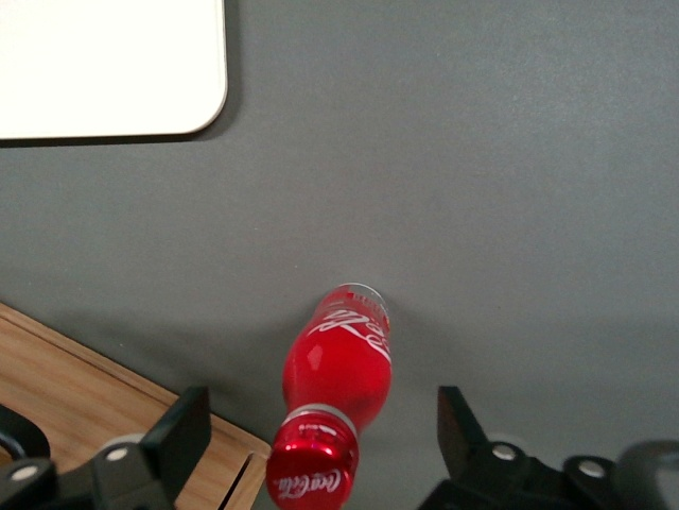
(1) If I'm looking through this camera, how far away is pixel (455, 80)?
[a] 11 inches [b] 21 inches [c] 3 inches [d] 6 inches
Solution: a
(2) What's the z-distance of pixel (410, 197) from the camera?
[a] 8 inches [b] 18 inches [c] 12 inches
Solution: c
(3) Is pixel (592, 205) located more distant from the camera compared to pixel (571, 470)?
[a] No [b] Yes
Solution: b
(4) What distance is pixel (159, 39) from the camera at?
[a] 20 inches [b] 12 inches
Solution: b
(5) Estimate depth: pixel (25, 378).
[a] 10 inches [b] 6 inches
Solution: a
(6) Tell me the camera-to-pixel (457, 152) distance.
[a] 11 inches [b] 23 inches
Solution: a
